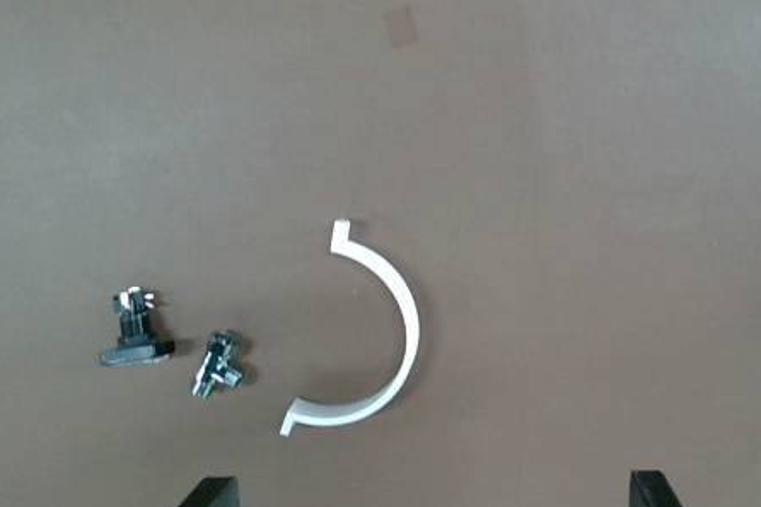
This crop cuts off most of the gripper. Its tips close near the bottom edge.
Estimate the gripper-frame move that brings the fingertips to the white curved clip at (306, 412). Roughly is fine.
Left 142 millimeters, down 124 millimeters and forward 403 millimeters.
